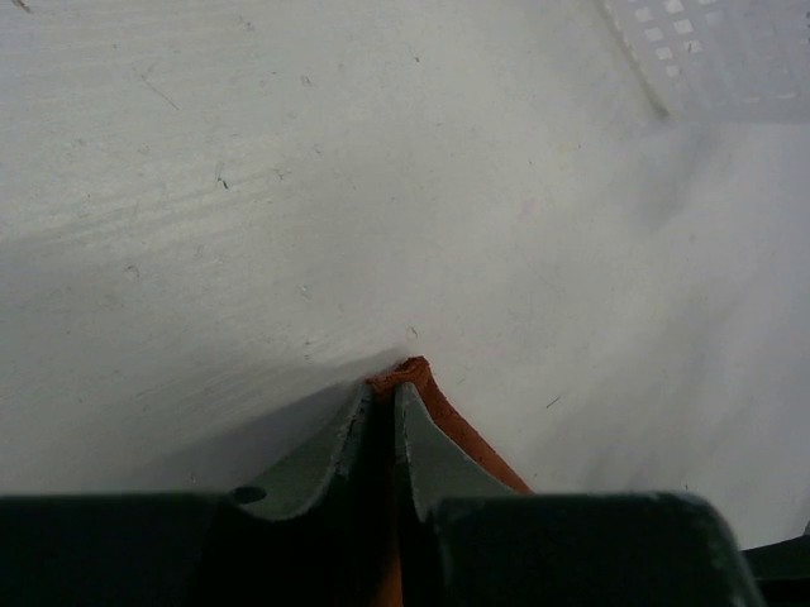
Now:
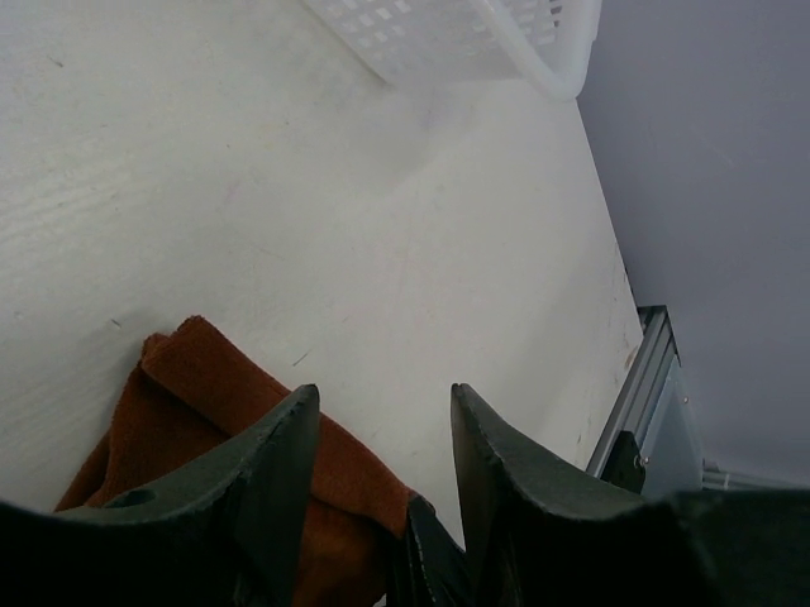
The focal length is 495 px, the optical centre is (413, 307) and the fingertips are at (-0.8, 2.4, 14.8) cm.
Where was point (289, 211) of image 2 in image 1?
[567, 240]
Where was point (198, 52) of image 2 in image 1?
[521, 62]
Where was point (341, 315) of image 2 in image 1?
[592, 361]
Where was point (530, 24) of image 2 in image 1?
out of view
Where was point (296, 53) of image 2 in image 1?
[597, 75]
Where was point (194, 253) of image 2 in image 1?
[486, 270]
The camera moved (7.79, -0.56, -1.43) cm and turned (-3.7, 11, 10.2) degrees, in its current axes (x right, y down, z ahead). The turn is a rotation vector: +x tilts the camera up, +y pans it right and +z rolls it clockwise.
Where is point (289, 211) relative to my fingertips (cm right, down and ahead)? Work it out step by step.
Match in image 1: (567, 240)
Lens distortion: small
Without the rotation = (567, 240) rotated by (3.7, -11, -10.2) degrees = (453, 193)
Parallax in x = 453 - 289 = 164 px
Pixels from centre = 453 - 413 = 40 px
Depth = (focal length × move right - pixels from centre × move ahead) / parallax = (495 × 7.79 - 40 × (-1.43)) / 164 = (3856.05 - (-57.2)) / 164 = 3913.25 / 164 = 23.9 cm
Right of the camera = (x - centre x) × depth / focal length = (289 - 413) × 23.9 / 495 = -6.0 cm
Down from the camera = (y - centre y) × depth / focal length = (211 - 307) × 23.9 / 495 = -4.6 cm
From the fingertips = (right, down, depth) - fingertips = (-6.0, -4.6, 23.9) - (-0.8, 2.4, 14.8) = (-5.2, -7.0, 9.1) cm
If I closed now, would that point be between the fingertips? no
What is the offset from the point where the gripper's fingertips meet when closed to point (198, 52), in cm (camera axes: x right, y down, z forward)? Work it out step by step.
Match in image 1: (521, 62)
Lens distortion: small
Without the rotation = (521, 62) rotated by (3.7, -11, -10.2) degrees = (378, 18)
Parallax in x = 378 - 198 = 180 px
Pixels from centre = 378 - 413 = -35 px
Depth = (focal length × move right - pixels from centre × move ahead) / parallax = (495 × 7.79 - (-35) × (-1.43)) / 180 = (3856.05 - 50.05) / 180 = 3806 / 180 = 21.1 cm
Right of the camera ≈ -9.3 cm
Down from the camera ≈ -11.0 cm
From the fingertips = (right, down, depth) - fingertips = (-9.3, -11.0, 21.1) - (-0.8, 2.4, 14.8) = (-8.5, -13.4, 6.3) cm
If I closed now, would that point be between the fingertips? no
